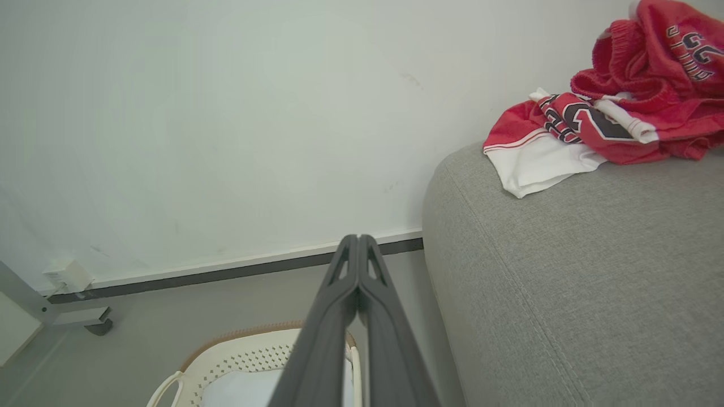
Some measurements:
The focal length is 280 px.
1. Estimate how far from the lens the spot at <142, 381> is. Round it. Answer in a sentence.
The depth is 60 cm.
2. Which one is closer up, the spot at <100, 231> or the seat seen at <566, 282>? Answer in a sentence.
The nearer one is the seat seen at <566, 282>.
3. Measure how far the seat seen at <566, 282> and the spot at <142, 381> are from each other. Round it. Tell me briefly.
Around 82 cm.
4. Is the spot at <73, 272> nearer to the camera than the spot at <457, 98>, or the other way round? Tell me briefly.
Should be the spot at <457, 98>.
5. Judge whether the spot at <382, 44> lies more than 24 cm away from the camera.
Yes
